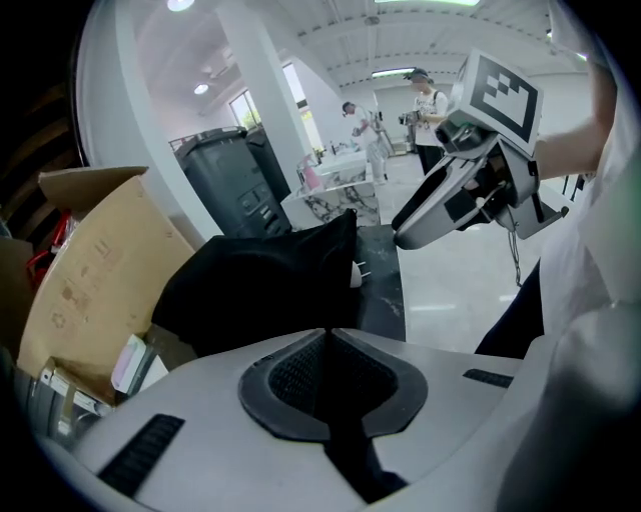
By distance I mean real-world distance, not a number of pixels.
**How far from the point at x=234, y=181 is the point at x=373, y=337?**
roughly 41.1 in

**The point at x=234, y=181 and the point at x=455, y=218: which of them is farther from the lens?**
the point at x=234, y=181

**What's the distance to the point at x=414, y=200 from the camera position?**
roughly 6.6 in

**Less than 70 in between the lens and the point at x=268, y=229? Yes or no?**
yes

